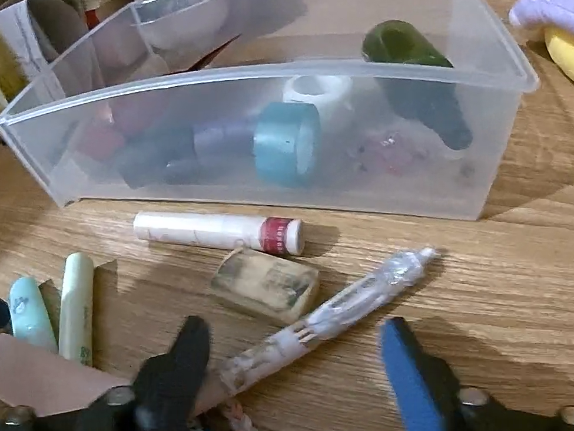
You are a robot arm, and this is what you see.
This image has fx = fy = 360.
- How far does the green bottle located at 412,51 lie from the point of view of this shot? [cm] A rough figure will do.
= 17
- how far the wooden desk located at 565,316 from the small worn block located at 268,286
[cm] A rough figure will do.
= 12
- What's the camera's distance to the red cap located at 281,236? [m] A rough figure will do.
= 0.15
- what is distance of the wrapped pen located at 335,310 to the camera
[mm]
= 123
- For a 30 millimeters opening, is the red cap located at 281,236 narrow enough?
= Yes.
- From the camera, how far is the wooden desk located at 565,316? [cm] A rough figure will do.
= 11
